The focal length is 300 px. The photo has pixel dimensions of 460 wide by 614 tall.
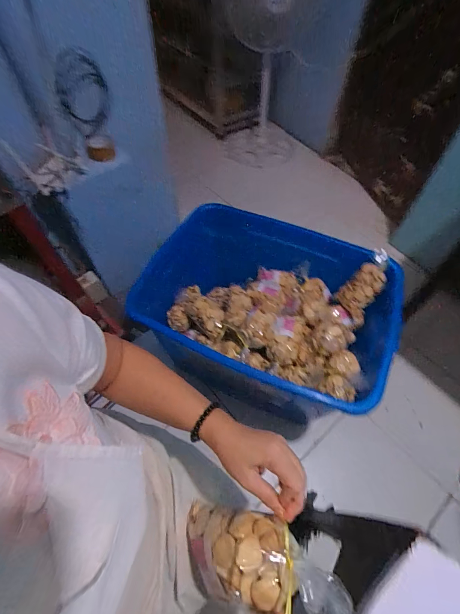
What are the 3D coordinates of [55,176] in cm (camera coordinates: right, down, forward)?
(-54.2, -40.4, 92.9)

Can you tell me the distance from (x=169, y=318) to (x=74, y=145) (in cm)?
60.8

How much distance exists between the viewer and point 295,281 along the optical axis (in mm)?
1158

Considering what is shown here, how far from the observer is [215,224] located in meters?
1.15

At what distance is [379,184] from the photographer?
5.412 ft

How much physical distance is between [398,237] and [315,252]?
2.357 ft

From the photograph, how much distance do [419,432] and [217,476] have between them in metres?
1.05

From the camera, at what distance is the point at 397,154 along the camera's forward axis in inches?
55.58

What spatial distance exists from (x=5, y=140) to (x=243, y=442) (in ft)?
3.46

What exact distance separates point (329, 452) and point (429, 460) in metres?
0.38

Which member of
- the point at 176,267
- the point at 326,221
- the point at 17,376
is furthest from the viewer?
the point at 326,221

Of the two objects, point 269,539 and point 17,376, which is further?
point 269,539

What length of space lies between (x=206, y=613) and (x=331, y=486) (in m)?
1.00

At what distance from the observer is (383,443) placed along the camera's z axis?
1.26m

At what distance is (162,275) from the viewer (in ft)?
3.82

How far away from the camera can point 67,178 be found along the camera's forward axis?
938 mm

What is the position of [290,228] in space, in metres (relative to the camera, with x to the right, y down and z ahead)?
(0.216, -0.281, 1.067)

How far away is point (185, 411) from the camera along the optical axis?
387mm

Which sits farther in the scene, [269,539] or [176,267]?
[176,267]

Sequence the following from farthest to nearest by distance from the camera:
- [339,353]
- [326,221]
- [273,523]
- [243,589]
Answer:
[326,221]
[339,353]
[273,523]
[243,589]

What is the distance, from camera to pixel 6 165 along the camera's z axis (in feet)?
2.95

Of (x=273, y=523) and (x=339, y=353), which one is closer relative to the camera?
(x=273, y=523)

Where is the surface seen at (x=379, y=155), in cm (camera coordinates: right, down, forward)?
(71.2, -72.3, 142.7)
